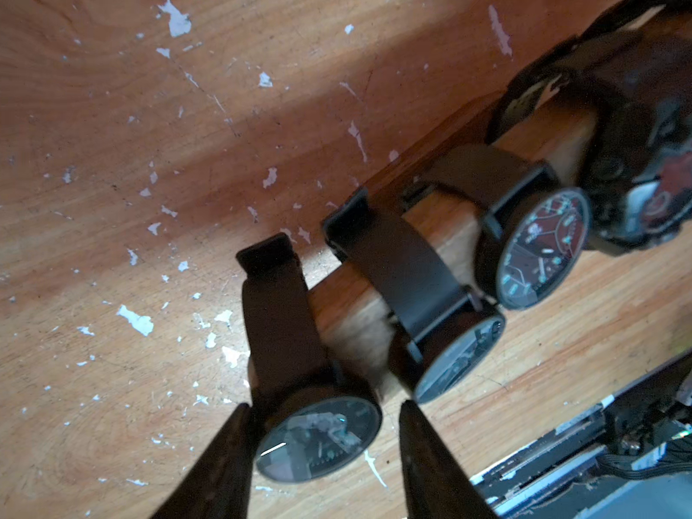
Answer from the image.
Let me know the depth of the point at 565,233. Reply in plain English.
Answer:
That's 3.6 inches.
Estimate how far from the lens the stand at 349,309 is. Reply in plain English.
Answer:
Its depth is about 3.2 inches.
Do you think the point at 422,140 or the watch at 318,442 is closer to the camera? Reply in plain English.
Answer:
The watch at 318,442.
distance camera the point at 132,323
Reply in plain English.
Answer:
5.9 inches.
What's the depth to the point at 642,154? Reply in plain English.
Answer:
It's about 3.6 inches away.
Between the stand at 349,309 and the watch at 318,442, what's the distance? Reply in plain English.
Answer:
I get 1.4 inches.
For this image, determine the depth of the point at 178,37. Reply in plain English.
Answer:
Maybe 4.9 inches.
